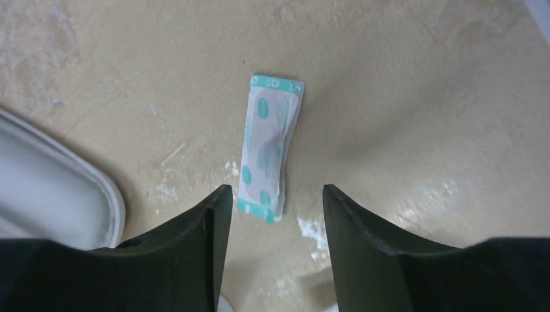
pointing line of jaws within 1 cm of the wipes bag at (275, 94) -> No.
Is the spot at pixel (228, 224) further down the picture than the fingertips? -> Yes.
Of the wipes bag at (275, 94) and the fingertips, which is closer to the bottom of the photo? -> The fingertips.
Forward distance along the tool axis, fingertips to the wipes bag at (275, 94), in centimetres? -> 4.8 cm.
